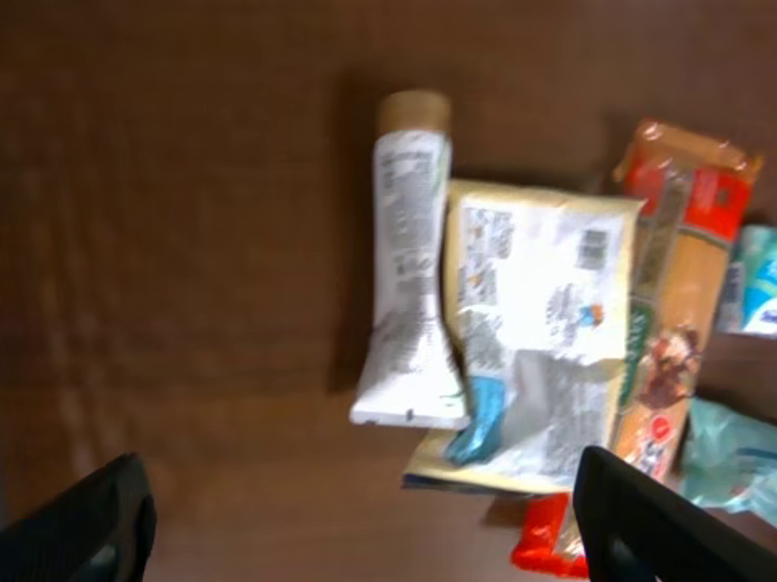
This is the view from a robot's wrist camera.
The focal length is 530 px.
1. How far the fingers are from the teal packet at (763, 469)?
14.9 inches in a straight line.
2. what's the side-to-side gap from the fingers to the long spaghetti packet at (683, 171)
Just about 8.4 inches right.
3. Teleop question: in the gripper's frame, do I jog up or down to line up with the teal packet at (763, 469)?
It's down.
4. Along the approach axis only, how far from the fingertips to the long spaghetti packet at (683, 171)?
11.1 inches forward.
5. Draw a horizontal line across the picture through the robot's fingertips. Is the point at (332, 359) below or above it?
In the picture, the point at (332, 359) is above the robot's fingertips.
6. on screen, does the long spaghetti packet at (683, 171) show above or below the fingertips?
The long spaghetti packet at (683, 171) appears above the fingertips in the photo.
